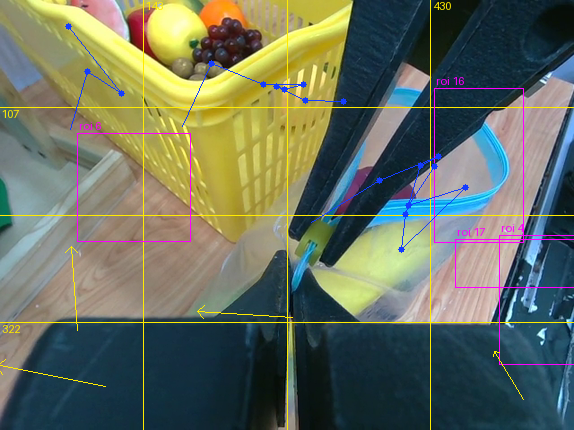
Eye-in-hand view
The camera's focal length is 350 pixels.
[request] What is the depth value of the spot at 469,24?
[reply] About 70 mm
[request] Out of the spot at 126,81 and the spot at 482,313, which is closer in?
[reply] The spot at 126,81
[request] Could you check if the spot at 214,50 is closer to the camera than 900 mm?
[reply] Yes
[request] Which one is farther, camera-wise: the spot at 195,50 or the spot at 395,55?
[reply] The spot at 195,50
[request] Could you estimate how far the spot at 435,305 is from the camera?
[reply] About 372 mm
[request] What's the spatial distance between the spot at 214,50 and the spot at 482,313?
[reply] About 458 mm
